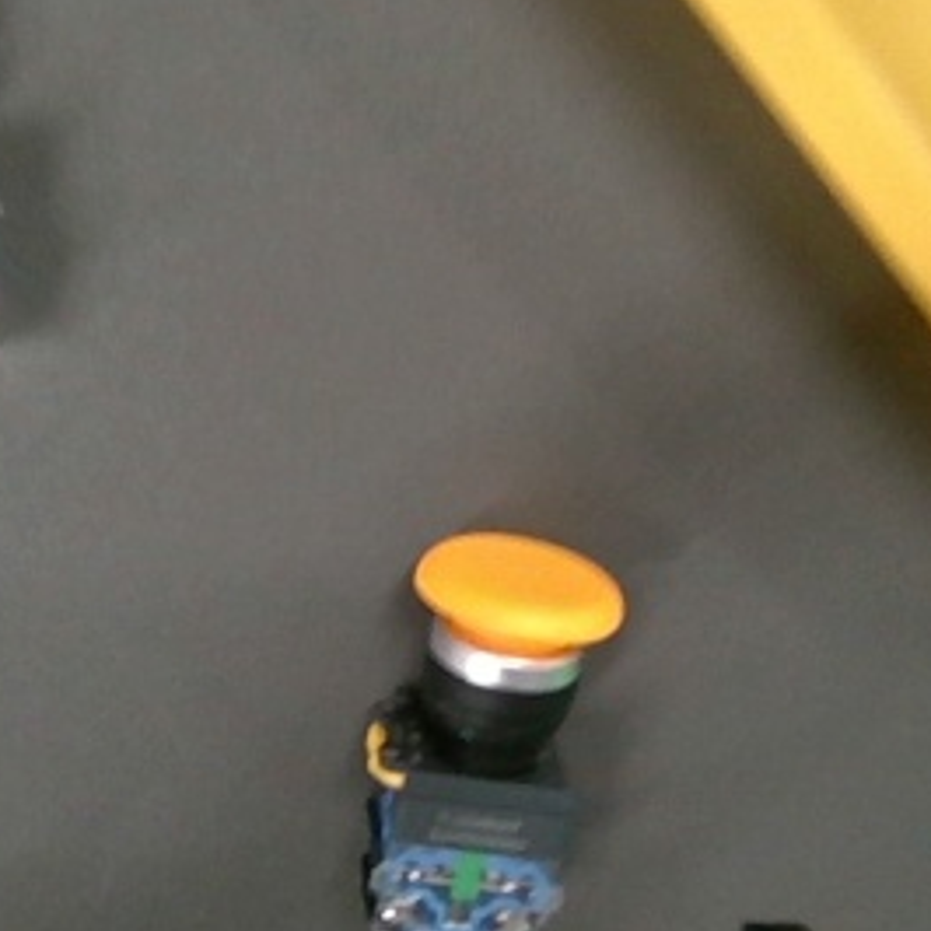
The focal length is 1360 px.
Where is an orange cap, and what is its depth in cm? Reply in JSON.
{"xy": [523, 596], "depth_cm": 25.0}
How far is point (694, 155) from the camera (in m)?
0.25
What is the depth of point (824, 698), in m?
0.29
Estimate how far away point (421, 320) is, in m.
0.26
